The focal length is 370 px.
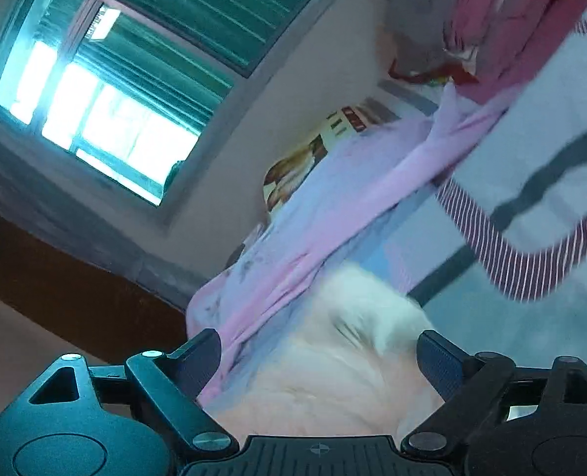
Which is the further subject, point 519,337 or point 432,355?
point 519,337

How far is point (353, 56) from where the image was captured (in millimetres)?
1459

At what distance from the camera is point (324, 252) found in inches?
20.40

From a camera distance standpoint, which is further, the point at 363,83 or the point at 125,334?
the point at 125,334

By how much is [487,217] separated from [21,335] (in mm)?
2792

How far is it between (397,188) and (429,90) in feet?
2.391

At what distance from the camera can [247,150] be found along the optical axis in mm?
1664

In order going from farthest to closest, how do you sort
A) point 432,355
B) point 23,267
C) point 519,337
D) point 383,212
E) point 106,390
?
point 23,267 → point 383,212 → point 519,337 → point 432,355 → point 106,390

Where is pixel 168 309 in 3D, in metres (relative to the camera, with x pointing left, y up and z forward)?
(0.728, -0.407, 2.026)

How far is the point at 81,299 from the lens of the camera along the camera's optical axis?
6.463 feet

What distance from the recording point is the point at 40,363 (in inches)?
78.13

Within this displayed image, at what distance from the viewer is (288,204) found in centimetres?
71.4

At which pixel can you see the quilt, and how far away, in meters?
[320, 221], 0.560 meters

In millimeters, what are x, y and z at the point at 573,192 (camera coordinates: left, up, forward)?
(-183, 32, 190)

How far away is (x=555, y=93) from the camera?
0.769ft

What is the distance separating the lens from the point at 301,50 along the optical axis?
1451mm

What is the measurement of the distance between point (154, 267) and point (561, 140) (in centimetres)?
190.7

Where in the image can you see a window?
(133, 54)

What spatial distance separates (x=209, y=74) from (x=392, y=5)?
2.833 feet
